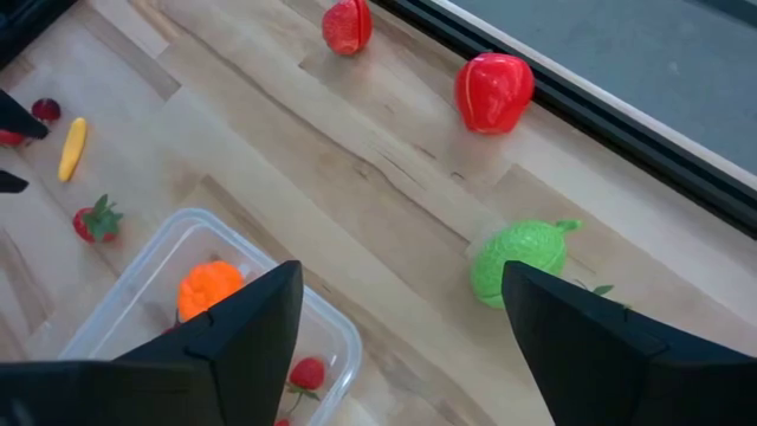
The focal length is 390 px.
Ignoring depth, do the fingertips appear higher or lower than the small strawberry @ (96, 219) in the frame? lower
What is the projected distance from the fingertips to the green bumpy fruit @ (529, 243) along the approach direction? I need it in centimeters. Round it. 14
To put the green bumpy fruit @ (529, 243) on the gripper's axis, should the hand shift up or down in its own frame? down
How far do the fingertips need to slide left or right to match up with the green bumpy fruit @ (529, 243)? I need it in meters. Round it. right by 0.09
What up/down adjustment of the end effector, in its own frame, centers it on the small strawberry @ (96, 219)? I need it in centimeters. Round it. down by 7
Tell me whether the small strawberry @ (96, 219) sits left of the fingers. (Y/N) Y
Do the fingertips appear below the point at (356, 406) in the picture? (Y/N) N
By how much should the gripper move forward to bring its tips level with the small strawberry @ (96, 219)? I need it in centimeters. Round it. 21
